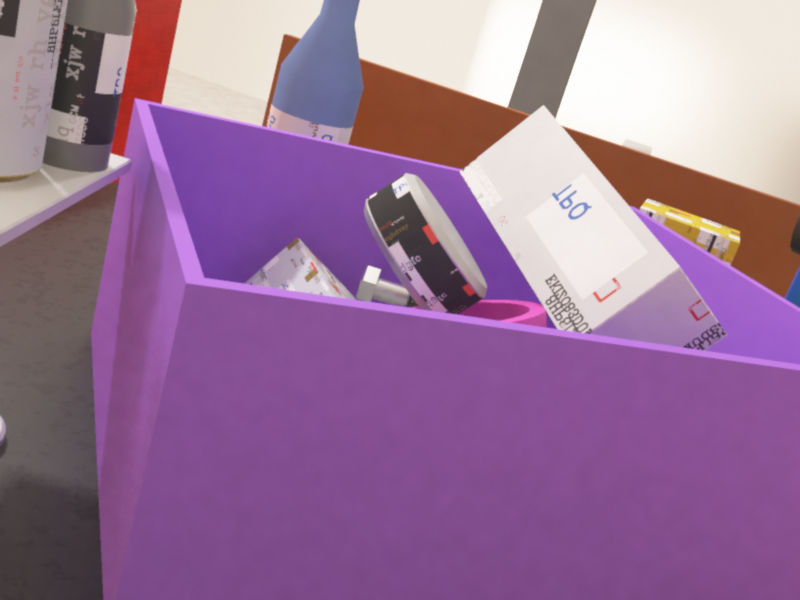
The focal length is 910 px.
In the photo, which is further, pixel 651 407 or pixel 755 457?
pixel 755 457

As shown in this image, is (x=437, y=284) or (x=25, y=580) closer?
(x=25, y=580)

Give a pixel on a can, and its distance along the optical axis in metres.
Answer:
(424, 247), 0.484 metres

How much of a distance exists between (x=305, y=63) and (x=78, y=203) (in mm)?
273

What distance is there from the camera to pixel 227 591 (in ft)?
1.287

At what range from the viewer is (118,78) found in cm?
46.9

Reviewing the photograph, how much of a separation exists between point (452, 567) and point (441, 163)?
2.915 ft

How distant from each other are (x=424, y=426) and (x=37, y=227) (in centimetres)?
53.3

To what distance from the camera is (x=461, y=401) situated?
1.277ft

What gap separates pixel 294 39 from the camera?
1272mm

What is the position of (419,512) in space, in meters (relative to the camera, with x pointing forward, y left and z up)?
(0.408, -0.009, -0.096)

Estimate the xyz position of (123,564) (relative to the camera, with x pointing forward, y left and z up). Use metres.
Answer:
(0.370, 0.113, -0.108)

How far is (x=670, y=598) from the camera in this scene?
49.0 centimetres

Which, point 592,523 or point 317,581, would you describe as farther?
point 592,523

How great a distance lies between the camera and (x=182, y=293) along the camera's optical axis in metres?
0.331

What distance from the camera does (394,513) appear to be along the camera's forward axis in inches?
15.89

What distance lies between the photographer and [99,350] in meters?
0.572

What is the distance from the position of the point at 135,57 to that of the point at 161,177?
703 millimetres
